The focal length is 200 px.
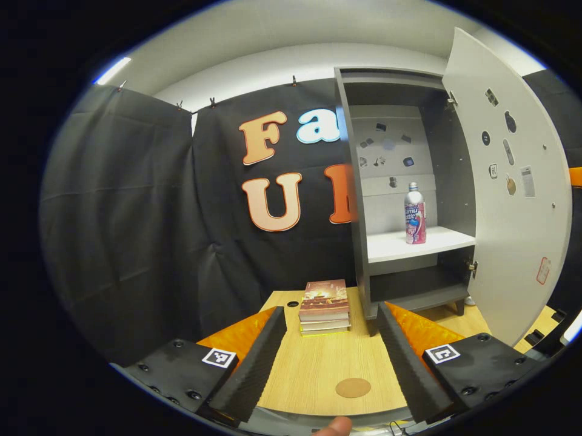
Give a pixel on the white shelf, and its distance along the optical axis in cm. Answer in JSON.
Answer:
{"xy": [419, 243], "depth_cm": 47.3}

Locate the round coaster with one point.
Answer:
[353,387]

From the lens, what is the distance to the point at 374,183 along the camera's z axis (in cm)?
69.6

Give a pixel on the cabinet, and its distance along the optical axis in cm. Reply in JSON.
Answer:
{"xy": [401, 181], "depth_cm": 66.9}

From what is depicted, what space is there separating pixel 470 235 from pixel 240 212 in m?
1.036

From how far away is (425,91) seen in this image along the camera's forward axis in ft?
1.319

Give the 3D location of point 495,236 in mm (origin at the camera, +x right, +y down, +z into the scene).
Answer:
(497, 51, 279)

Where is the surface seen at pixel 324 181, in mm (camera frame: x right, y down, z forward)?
(155, -195, 910)

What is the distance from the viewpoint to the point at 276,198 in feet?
3.207

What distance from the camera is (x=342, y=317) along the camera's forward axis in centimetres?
55.1

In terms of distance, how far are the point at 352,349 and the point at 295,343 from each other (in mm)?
198

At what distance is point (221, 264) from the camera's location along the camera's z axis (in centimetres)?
102.0

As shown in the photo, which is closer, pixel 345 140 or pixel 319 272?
pixel 345 140

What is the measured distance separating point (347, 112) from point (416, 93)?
1.131 ft

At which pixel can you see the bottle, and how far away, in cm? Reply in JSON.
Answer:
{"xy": [414, 213], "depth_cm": 46.4}

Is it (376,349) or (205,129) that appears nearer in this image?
(376,349)

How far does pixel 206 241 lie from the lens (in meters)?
0.997

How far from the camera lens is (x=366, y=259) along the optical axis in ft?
1.432

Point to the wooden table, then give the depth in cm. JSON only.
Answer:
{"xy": [328, 363], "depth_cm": 41.9}

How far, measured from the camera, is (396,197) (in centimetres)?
68.2

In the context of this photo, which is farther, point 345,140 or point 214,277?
point 214,277

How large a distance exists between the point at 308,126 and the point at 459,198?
0.802 m
